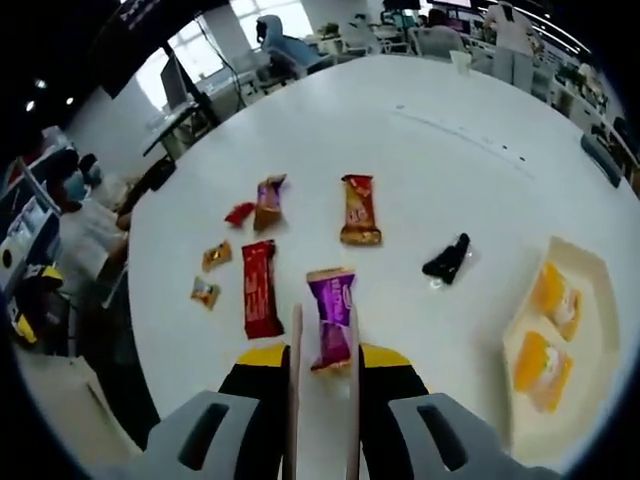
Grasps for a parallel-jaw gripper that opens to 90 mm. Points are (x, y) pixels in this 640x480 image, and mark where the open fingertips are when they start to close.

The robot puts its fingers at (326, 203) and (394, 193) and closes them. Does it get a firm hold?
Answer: Yes

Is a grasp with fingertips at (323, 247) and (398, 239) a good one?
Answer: No

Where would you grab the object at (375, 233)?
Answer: [[336, 210], [385, 206]]

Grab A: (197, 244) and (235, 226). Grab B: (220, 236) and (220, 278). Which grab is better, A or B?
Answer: B

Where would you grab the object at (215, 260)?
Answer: [[215, 243], [219, 271]]

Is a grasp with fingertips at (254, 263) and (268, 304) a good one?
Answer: No

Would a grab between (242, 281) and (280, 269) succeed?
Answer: Yes

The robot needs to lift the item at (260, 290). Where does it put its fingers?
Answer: [[239, 292], [284, 281]]

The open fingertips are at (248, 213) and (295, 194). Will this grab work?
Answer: Yes

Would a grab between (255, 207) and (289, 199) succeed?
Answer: Yes

